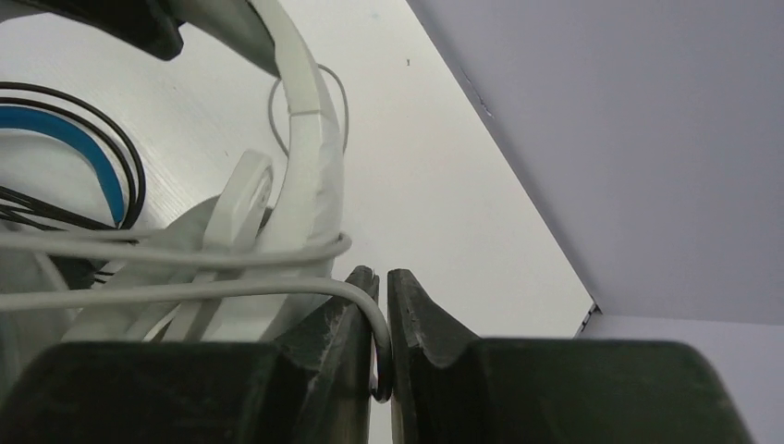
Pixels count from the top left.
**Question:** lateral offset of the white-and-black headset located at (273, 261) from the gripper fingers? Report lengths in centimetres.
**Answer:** Close to 2.9 centimetres to the left.

